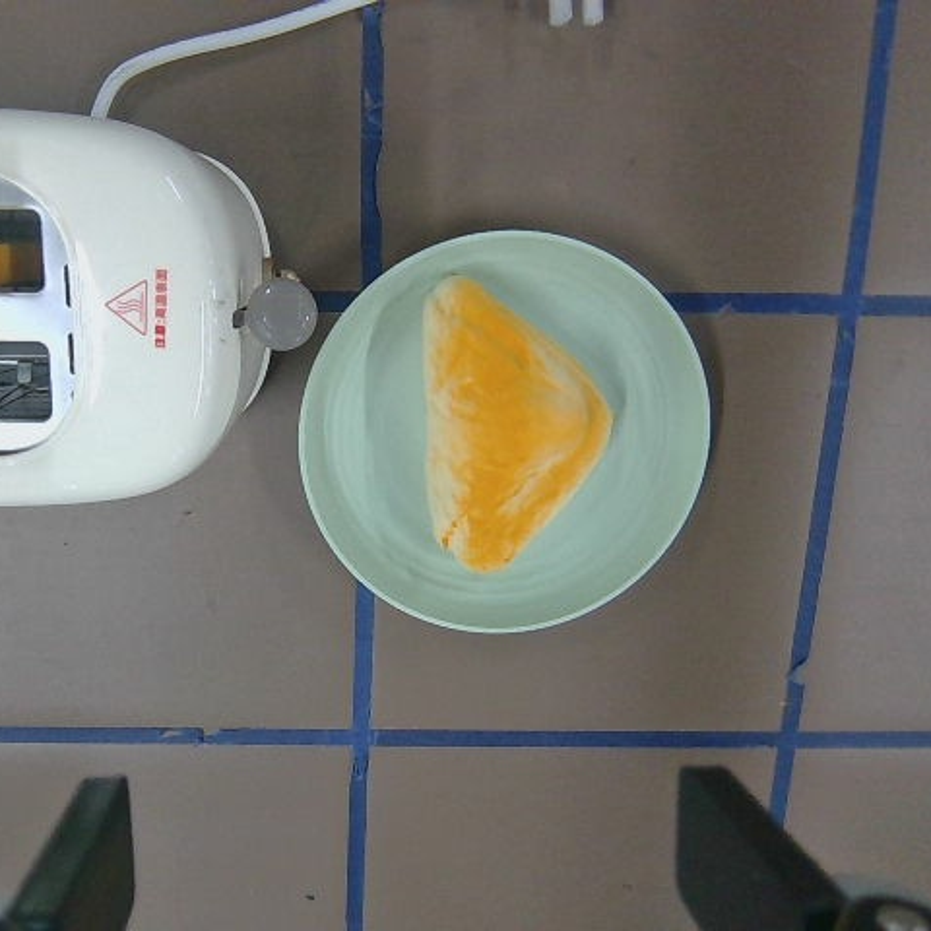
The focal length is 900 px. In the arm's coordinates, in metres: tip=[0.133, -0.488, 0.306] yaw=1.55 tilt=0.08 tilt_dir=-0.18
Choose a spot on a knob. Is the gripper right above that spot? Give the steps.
Knob: at (284, 311)
Where the gripper would land: (364, 477)
Offset right in the image ≈ -0.029 m
Offset up in the image ≈ 0.085 m
Image right, in the arm's axes = (cos(yaw), sin(yaw)) = (cos(1.55), sin(1.55)) = (0.021, 1.000)
Image up, in the arm's axes = (-sin(yaw), cos(yaw)) = (-1.000, 0.021)
Move = offset right × image right + offset up × image up = -0.029 × (0.021, 1.000) + 0.085 × (-1.000, 0.021) = (-0.086, -0.027) m
Target = tip + move = (0.133, -0.488) + (-0.086, -0.027) = (0.047, -0.515) m
Distance to move = √((-0.086)² + (-0.027)²) = 0.090 m
Lined up (within 0.02 m)? 0.090 ≥ 0.02, so no
